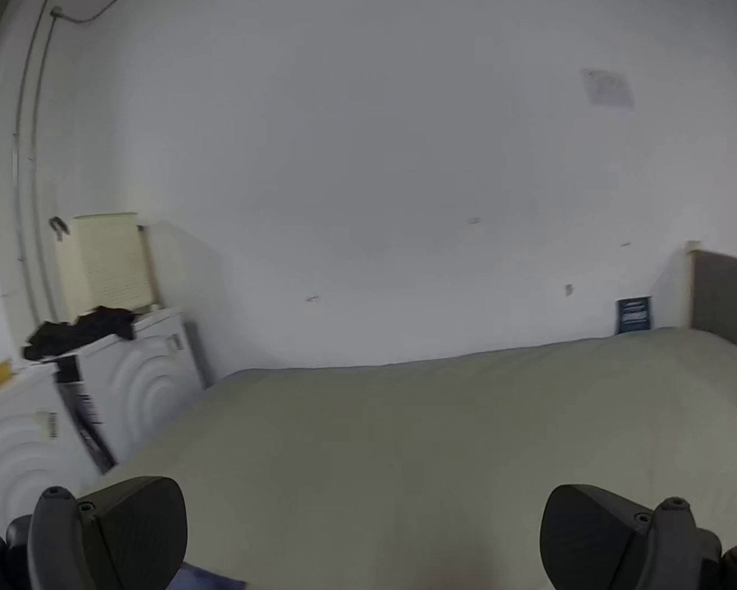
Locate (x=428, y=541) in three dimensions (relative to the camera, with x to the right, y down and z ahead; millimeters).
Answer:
(91, 362, 370)

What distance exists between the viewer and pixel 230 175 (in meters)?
1.192

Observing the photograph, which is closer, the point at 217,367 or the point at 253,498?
the point at 253,498

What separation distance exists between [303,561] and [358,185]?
1.099 meters

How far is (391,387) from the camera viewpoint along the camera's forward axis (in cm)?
92.0

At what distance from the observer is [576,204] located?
0.976 metres

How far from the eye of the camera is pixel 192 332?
1.384m

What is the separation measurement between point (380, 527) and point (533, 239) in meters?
1.017

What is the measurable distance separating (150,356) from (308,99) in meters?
1.139

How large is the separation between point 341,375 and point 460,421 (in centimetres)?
50.6

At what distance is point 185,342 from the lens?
48.10 inches

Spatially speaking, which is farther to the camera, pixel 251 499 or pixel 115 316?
pixel 115 316

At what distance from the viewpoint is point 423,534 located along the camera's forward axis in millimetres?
387

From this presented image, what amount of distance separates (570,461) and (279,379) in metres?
0.980

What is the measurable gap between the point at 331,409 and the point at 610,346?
94.9 centimetres

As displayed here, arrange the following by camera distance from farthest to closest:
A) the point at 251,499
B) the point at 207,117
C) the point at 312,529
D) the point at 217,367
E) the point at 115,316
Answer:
the point at 217,367, the point at 207,117, the point at 115,316, the point at 251,499, the point at 312,529

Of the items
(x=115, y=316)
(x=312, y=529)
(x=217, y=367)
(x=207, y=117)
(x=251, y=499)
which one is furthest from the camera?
(x=217, y=367)

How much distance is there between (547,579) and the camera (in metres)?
0.251

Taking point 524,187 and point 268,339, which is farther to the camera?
point 268,339

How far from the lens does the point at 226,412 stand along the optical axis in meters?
0.909

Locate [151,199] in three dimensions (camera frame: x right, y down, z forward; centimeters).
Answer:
(-104.5, -49.5, 128.7)

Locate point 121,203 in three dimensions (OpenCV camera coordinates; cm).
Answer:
(-129.9, -53.2, 132.6)

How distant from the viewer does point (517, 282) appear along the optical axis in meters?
1.070
